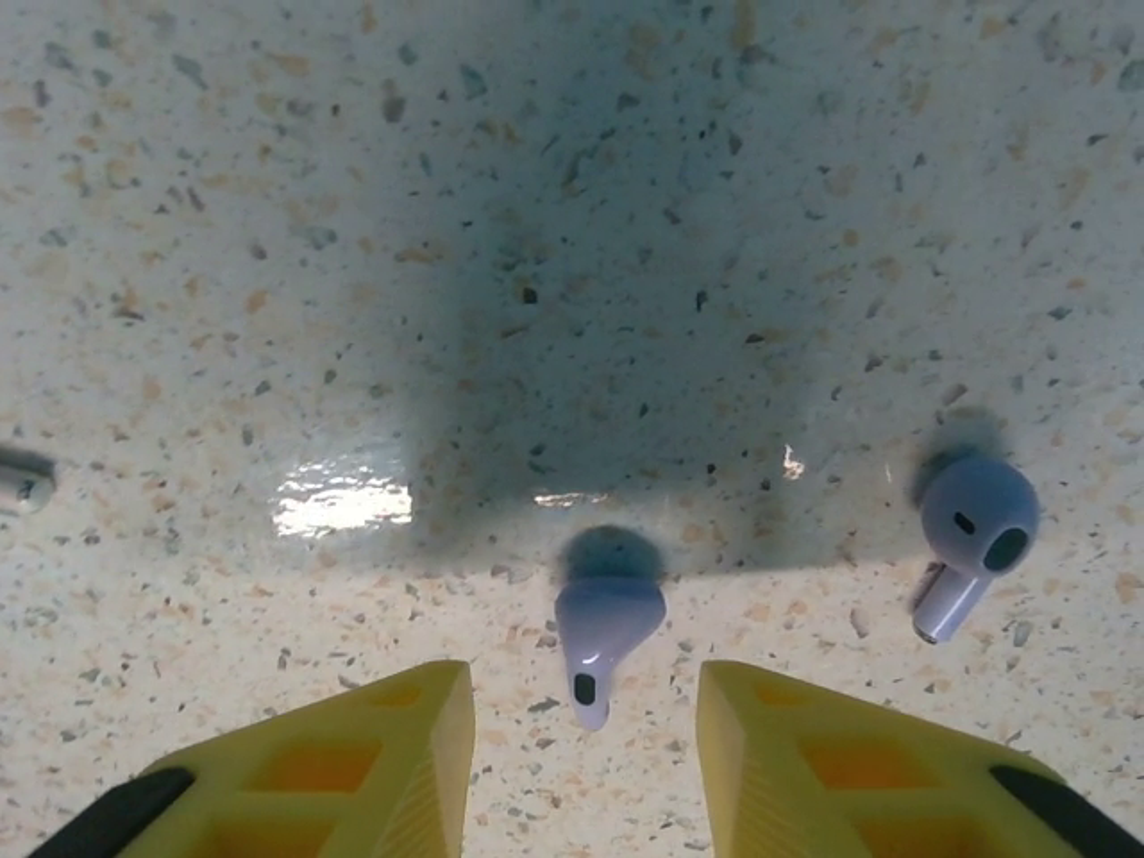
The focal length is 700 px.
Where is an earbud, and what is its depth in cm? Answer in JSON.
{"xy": [978, 504], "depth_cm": 8.9}
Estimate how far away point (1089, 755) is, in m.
0.12
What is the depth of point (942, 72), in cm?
7.8
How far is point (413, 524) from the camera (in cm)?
10.6
